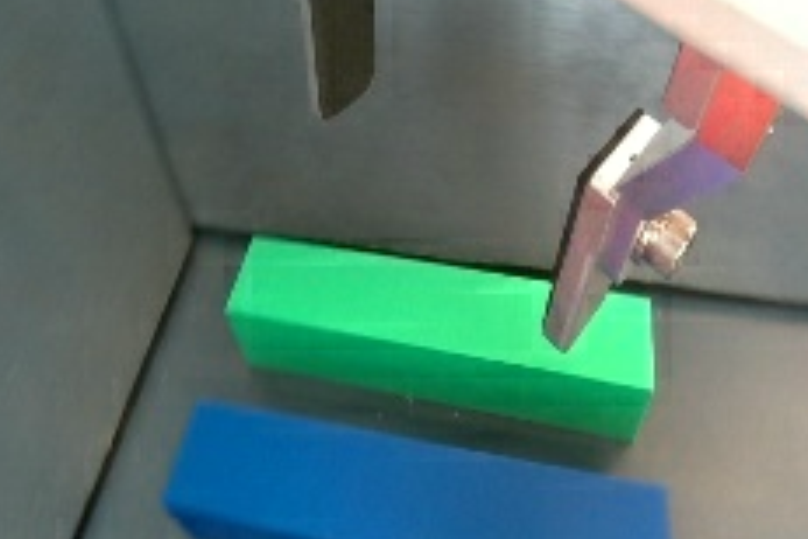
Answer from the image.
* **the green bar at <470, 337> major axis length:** 19.7 centimeters
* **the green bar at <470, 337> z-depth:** 24.9 centimeters
